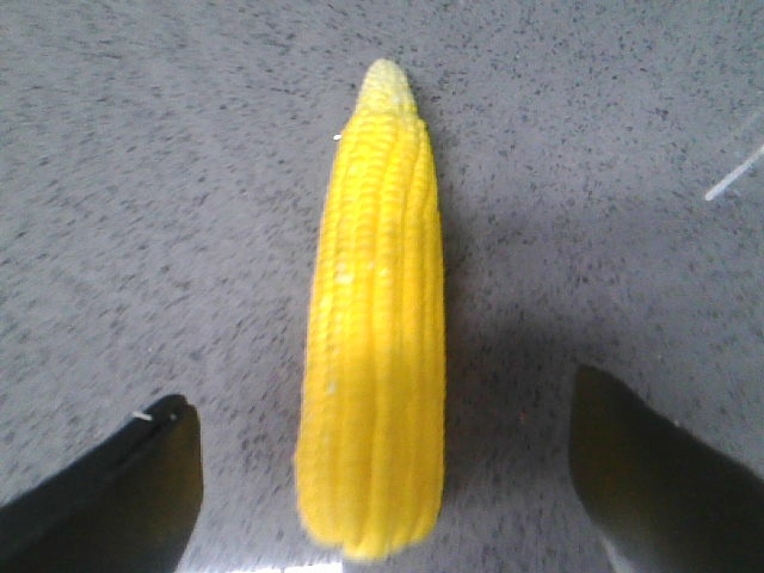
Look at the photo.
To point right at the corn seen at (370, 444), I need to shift 6 mm to the left and 46 mm down.
